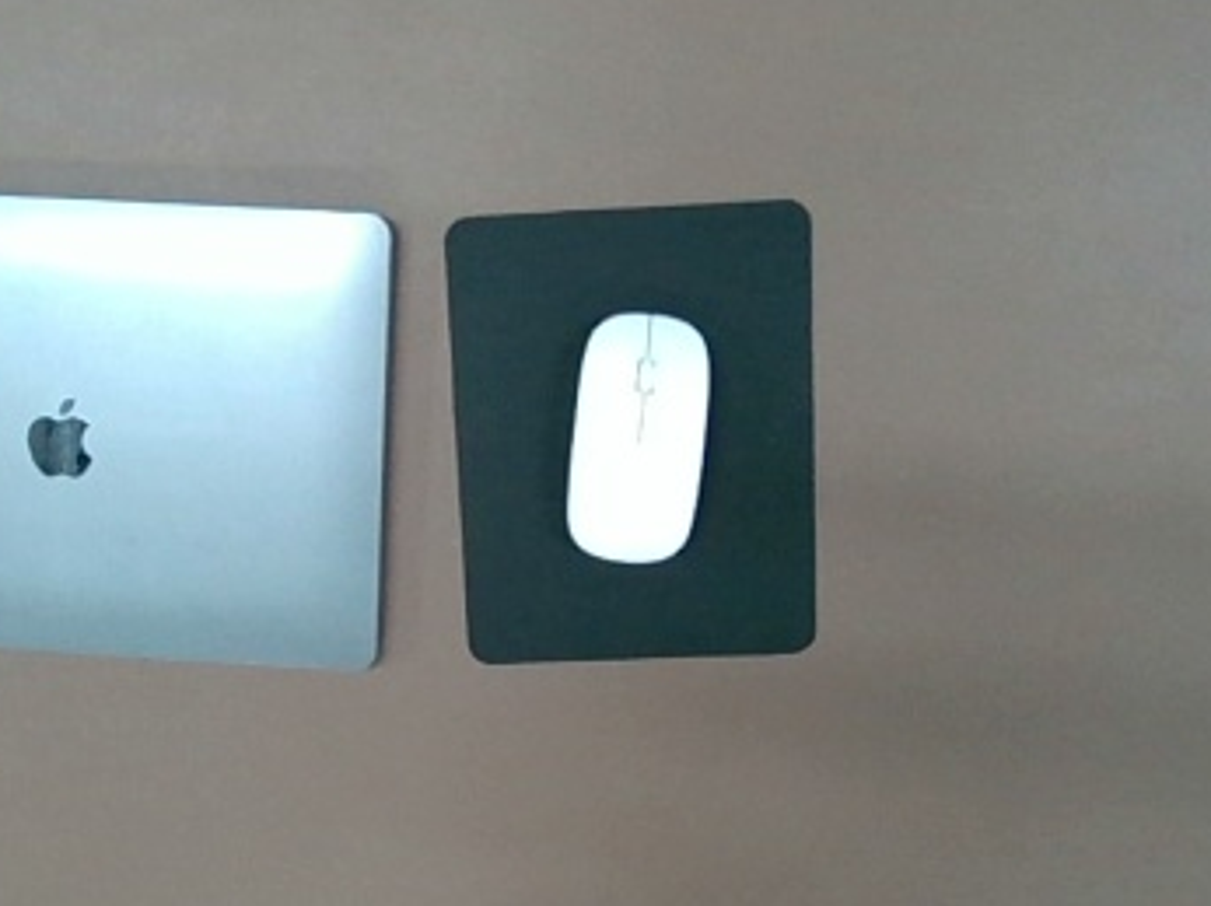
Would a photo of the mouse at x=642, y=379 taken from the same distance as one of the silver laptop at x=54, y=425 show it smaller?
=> yes
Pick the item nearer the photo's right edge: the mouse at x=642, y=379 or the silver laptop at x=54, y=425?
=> the mouse
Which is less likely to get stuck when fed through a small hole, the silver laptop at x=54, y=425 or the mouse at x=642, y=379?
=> the mouse
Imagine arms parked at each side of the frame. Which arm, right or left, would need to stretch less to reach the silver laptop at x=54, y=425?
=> left
